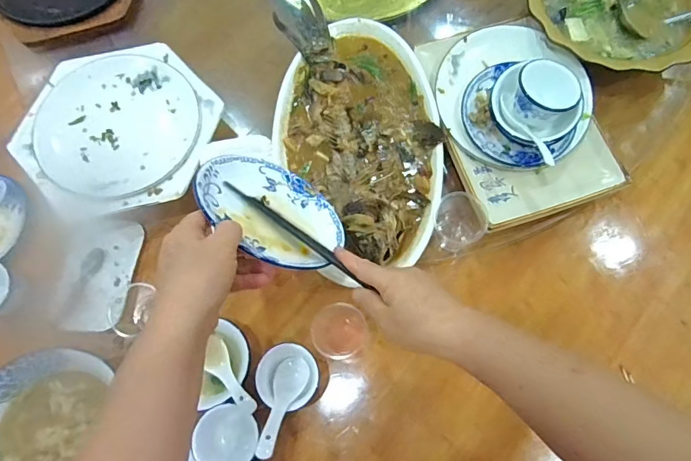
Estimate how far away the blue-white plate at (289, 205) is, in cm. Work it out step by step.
Edges: (207, 160), (329, 264)
Real span: about 16.6 cm
Span in the image = sqrt((329 - 207)^2 + (264 - 160)^2) = 160 px
Focal length: about 450 px
Depth = focal length * real span / span in the image = 450 * 16.6 / 160 = 46.7 cm
